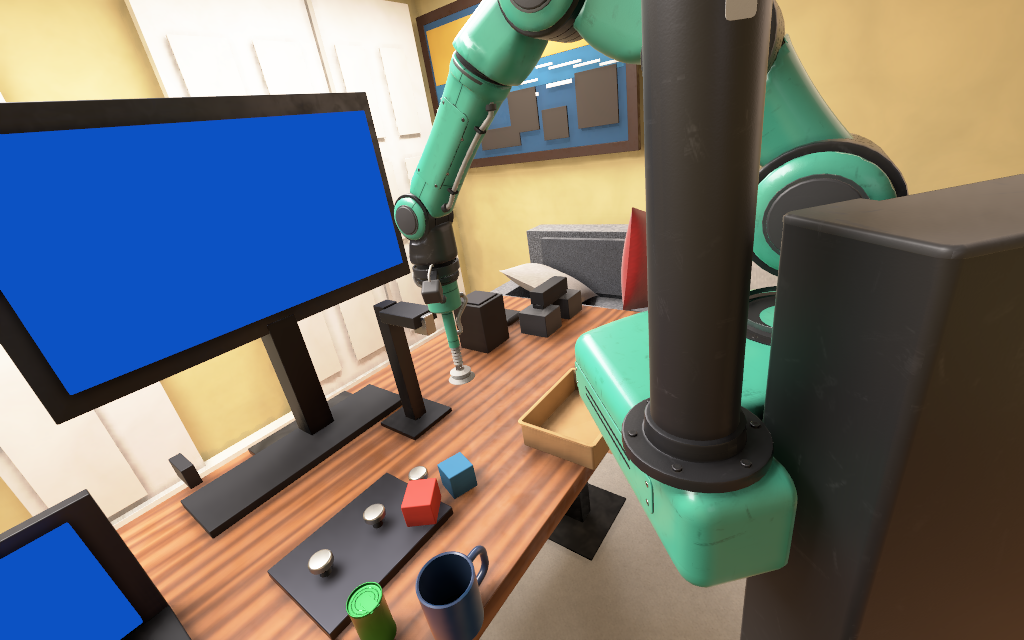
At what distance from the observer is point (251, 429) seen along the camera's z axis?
2.526m

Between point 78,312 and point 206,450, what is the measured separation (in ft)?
6.951

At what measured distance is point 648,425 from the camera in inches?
10.64

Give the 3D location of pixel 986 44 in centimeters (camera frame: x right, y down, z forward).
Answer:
(182.6, -106.0, 165.0)

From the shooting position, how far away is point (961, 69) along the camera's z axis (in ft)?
5.612

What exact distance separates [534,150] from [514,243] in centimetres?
75.8

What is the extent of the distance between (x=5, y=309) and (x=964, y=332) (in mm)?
985

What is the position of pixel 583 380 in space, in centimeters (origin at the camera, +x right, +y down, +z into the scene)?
(7.0, 5.9, 42.0)

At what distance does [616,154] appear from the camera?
8.674ft

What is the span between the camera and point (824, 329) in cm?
22.4

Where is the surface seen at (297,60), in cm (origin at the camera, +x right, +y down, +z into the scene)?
(-117.1, -141.6, 234.0)

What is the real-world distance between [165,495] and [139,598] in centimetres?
195.2

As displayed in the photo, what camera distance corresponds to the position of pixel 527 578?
4.997ft

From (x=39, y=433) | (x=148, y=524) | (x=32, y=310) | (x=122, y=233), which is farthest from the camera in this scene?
(x=39, y=433)

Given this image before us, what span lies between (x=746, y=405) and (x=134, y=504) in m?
2.751

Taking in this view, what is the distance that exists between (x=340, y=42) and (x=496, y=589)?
2973 millimetres

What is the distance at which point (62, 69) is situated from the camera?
5.740 ft

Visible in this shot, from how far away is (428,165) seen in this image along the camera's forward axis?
540 millimetres

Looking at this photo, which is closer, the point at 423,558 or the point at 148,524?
the point at 423,558

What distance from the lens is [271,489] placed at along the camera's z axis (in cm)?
84.3

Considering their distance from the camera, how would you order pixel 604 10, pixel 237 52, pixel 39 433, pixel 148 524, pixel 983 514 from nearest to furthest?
pixel 983 514 → pixel 604 10 → pixel 148 524 → pixel 39 433 → pixel 237 52

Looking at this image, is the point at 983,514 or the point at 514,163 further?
the point at 514,163

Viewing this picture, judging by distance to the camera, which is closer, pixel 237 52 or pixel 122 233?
pixel 122 233
